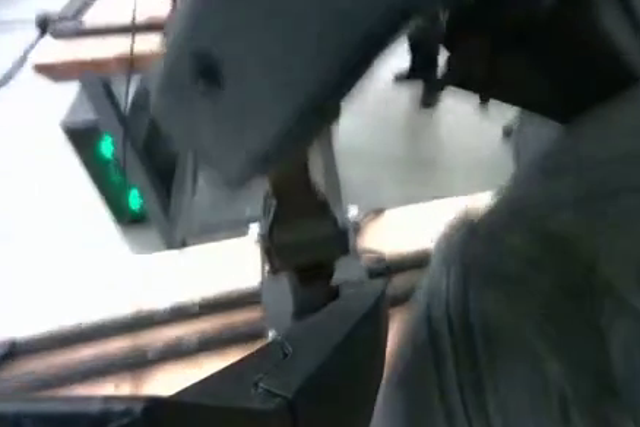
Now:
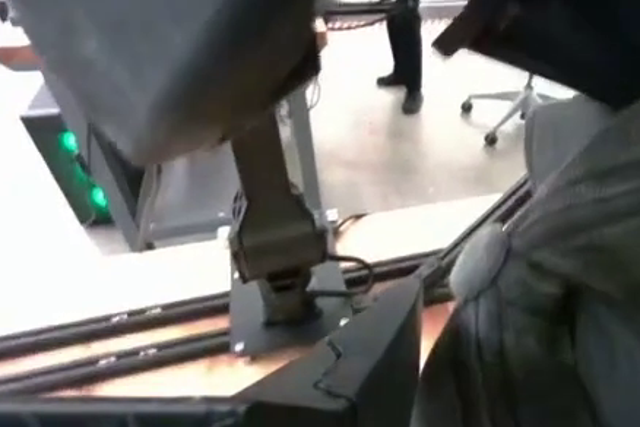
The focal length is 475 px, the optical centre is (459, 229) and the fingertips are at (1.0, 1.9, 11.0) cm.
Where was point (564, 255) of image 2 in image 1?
[521, 246]
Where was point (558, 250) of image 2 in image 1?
[516, 243]
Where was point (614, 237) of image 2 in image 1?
[562, 230]
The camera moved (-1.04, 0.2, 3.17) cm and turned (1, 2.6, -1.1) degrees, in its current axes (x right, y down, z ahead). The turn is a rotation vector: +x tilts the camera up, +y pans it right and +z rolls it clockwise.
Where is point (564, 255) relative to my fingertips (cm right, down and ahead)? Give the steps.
In image 1: (521, 246)
Lens distortion: small
With the camera's turn undone = (521, 246) rotated by (-1, -2.6, 1.1) degrees = (499, 255)
Shift in x = 499 - 564 = -65 px
Pixels from centre = 499 - 459 = 40 px
Depth = (focal length × move right - pixels from centre × move ahead) / shift = (475 × (-1.04) - 40 × 3.17) / (-65) = (-494 - 126.8) / (-65) = -620.8 / (-65) = 9.6 cm
Right of the camera = (x - centre x) × depth / focal length = (564 - 459) × 9.6 / 475 = 2.1 cm
Down from the camera = (y - centre y) × depth / focal length = (255 - 229) × 9.6 / 475 = 0.5 cm
Offset = (right, down, depth) - fingertips = (2.1, 0.5, 9.6) - (1.0, 1.9, 11.0) = (1.1, -1.4, -1.4) cm
Between the fingers? maybe
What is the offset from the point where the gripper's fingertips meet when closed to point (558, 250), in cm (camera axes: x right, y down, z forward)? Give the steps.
In image 1: (516, 243)
Lens distortion: small
With the camera's turn undone = (516, 243) rotated by (-1, -2.6, 1.1) degrees = (494, 252)
Shift in x = 494 - 558 = -64 px
Pixels from centre = 494 - 459 = 35 px
Depth = (focal length × move right - pixels from centre × move ahead) / shift = (475 × (-1.04) - 35 × 3.17) / (-64) = (-494 - 110.95) / (-64) = -604.95 / (-64) = 9.5 cm
Right of the camera = (x - centre x) × depth / focal length = (558 - 459) × 9.5 / 475 = 2.0 cm
Down from the camera = (y - centre y) × depth / focal length = (250 - 229) × 9.5 / 475 = 0.4 cm
Offset = (right, down, depth) - fingertips = (2.0, 0.4, 9.5) - (1.0, 1.9, 11.0) = (1.0, -1.5, -1.5) cm
Between the fingers? no
